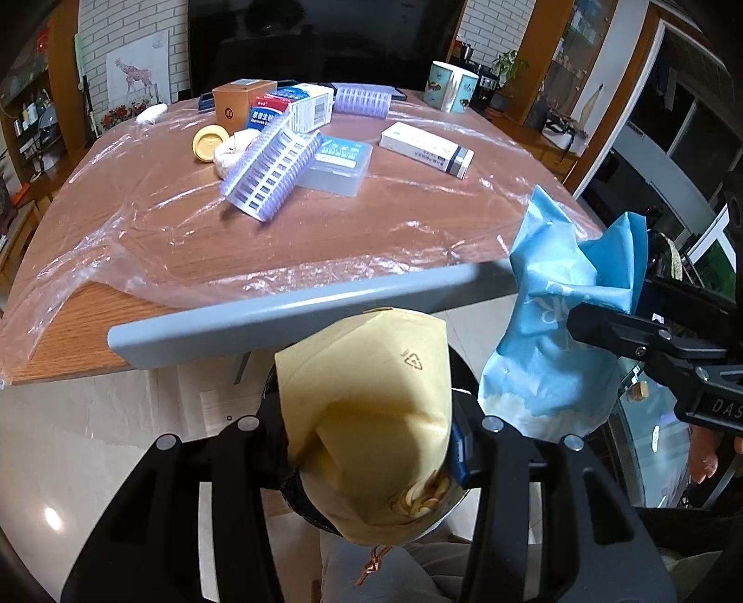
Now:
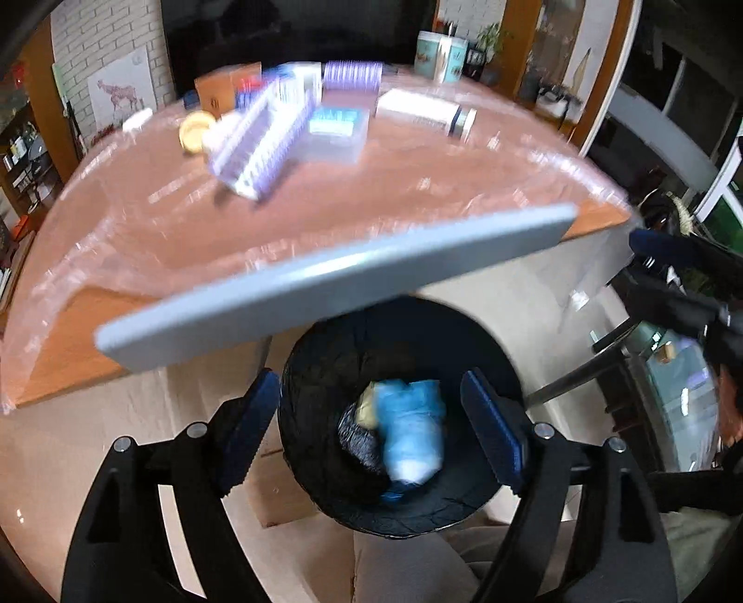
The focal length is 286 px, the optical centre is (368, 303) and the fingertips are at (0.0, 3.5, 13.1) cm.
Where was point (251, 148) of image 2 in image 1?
[260, 173]
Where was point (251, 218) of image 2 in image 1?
[255, 238]
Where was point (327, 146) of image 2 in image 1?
[331, 176]
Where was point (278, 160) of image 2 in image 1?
[284, 187]
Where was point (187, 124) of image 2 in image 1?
[201, 133]
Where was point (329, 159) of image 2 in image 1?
[331, 189]
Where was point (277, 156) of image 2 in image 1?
[284, 183]
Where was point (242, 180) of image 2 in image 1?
[249, 203]
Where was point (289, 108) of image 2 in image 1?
[298, 140]
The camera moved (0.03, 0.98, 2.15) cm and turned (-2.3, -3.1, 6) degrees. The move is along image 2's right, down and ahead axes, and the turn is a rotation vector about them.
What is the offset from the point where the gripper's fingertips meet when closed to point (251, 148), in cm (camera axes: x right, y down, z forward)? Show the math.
In image 1: (260, 173)
Lens distortion: too large to triangulate
Depth ≈ 14.0 cm
Right of the camera ≈ -6.9 cm
Down from the camera ≈ -9.1 cm
From the fingertips = (right, down, depth) − fingertips = (-6.9, -9.1, 14.0) − (0.0, 3.5, 13.1) = (-6.9, -12.6, 0.9) cm
Between the fingers? no
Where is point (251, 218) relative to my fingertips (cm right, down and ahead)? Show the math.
In image 1: (255, 238)
Lens distortion: too large to triangulate
Depth ≈ 15.4 cm
Right of the camera ≈ -6.9 cm
Down from the camera ≈ -5.0 cm
From the fingertips = (right, down, depth) − fingertips = (-6.9, -5.0, 15.4) − (0.0, 3.5, 13.1) = (-6.9, -8.5, 2.3) cm
Between the fingers? no
